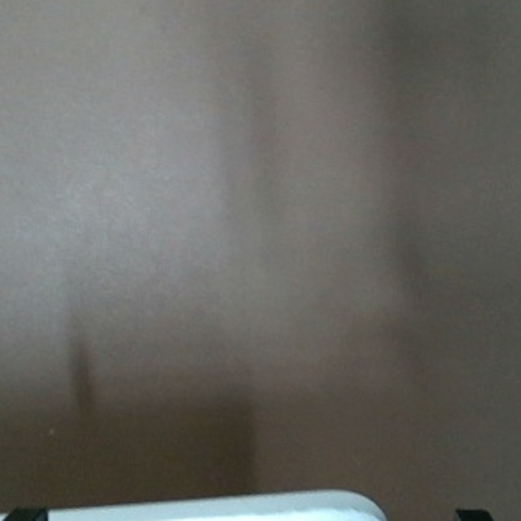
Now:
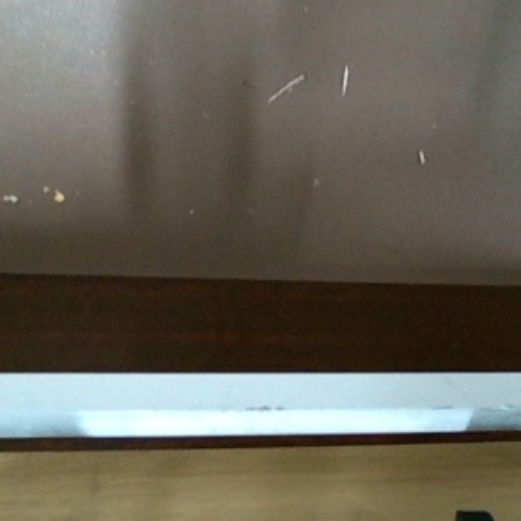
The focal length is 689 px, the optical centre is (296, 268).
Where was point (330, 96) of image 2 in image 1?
out of view
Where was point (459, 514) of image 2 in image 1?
on the gripper
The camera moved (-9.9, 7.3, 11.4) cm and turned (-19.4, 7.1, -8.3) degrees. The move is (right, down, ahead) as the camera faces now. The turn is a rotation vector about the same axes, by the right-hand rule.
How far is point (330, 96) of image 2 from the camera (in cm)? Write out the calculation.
Match in image 1: out of view, so can't triangulate
Estimated depth ≈ 26.9 cm
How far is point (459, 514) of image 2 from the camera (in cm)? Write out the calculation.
Match in image 1: it moves with the camera, so can't triangulate
Estimated depth ≈ 14.4 cm
